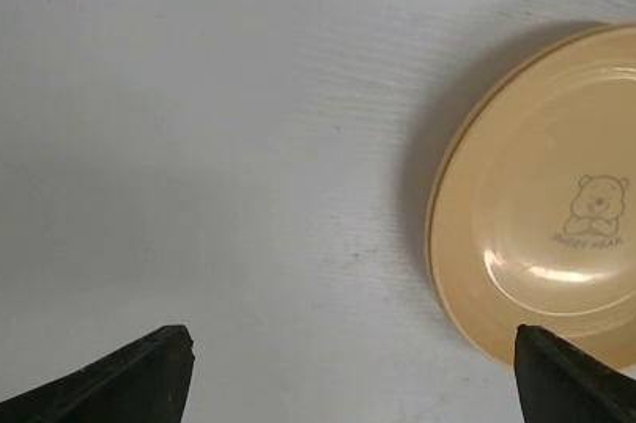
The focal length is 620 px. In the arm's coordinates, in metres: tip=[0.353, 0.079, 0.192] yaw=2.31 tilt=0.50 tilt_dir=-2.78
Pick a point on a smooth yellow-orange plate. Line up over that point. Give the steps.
Smooth yellow-orange plate: pixel (611, 191)
Where the gripper would land: (290, 160)
Gap right in the picture ≈ 0.180 m
Gap up in the picture ≈ -0.027 m
Picture right, in the arm's axes = (cos(yaw), sin(yaw)) = (cos(2.31), sin(2.31)) = (-0.674, 0.739)
Picture up, in the arm's axes = (-sin(yaw), cos(yaw)) = (-0.739, -0.674)
Move = gap right × picture right + gap up × picture up = 0.180 × (-0.674, 0.739) + (-0.027) × (-0.739, -0.674) = (-0.101, 0.151) m
Goal = tip + move = (0.353, 0.079) + (-0.101, 0.151) = (0.252, 0.230) m
Distance to move = √((-0.101)² + 0.151²) = 0.182 m
Lined up before the move (within 0.02 m)? 0.182 ≥ 0.02, so no
